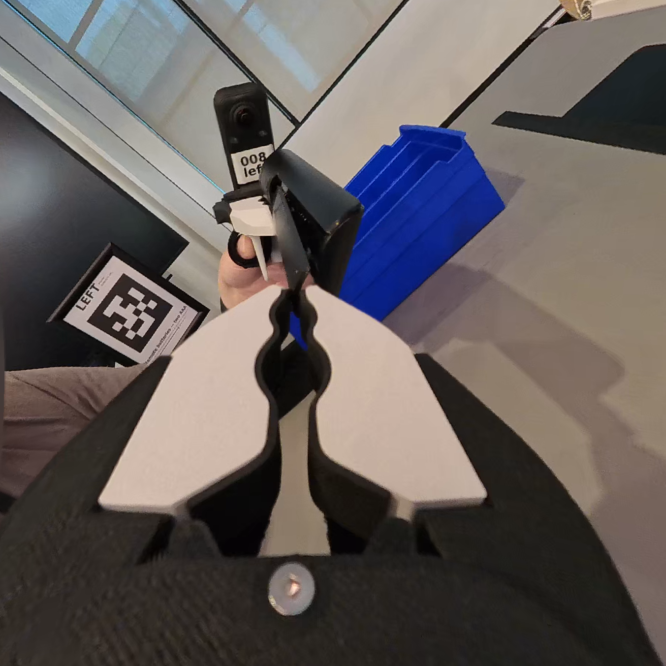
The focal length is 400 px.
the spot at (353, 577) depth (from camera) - 5.3 centimeters
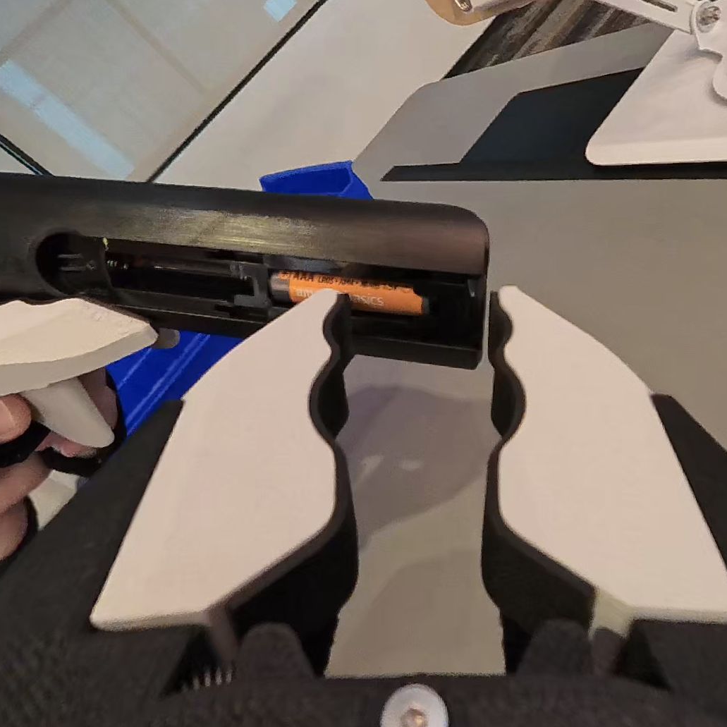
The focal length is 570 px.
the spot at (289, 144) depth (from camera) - 288.0 centimeters
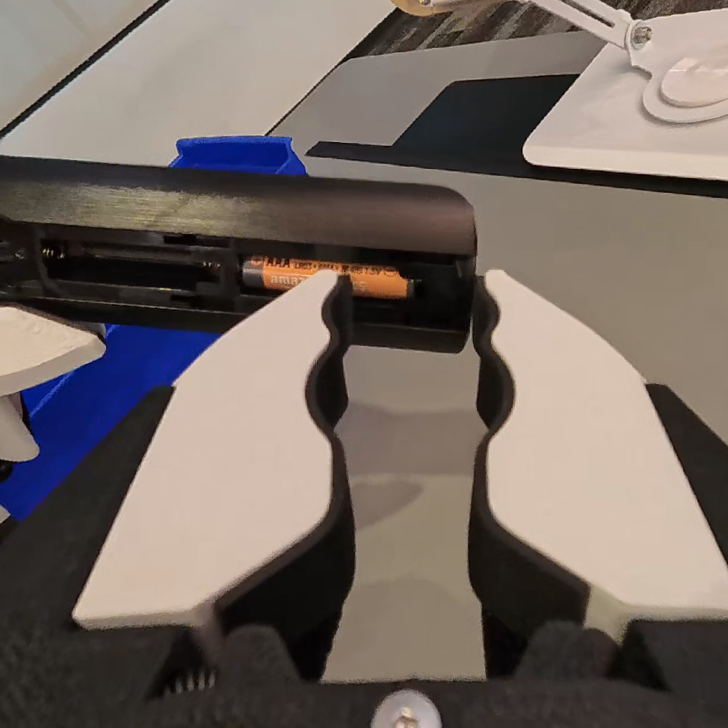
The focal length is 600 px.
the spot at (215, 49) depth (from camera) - 275.8 centimeters
